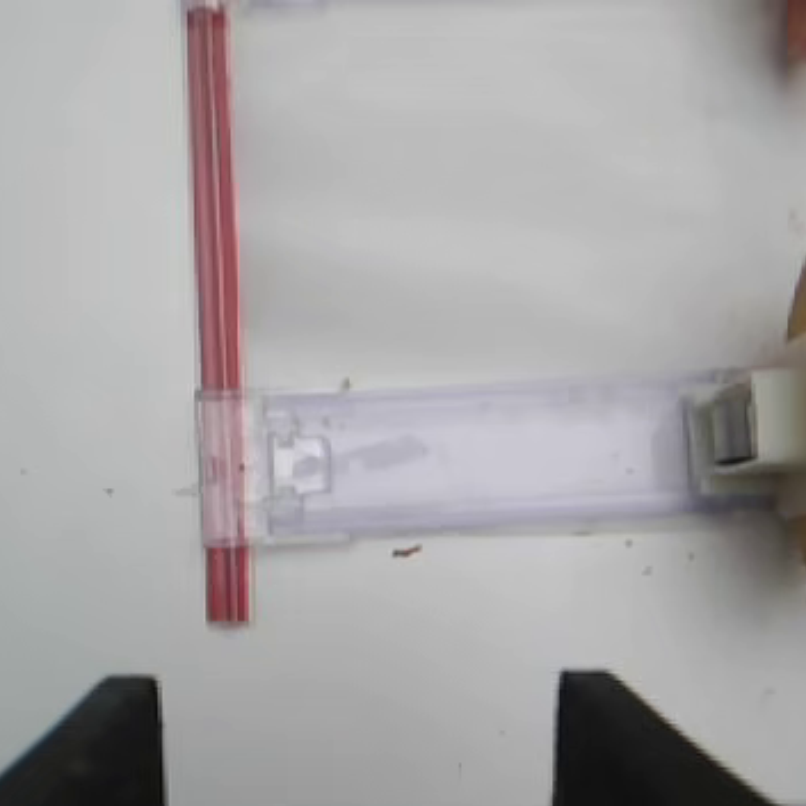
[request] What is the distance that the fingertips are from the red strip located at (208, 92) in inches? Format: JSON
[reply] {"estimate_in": 8.4}
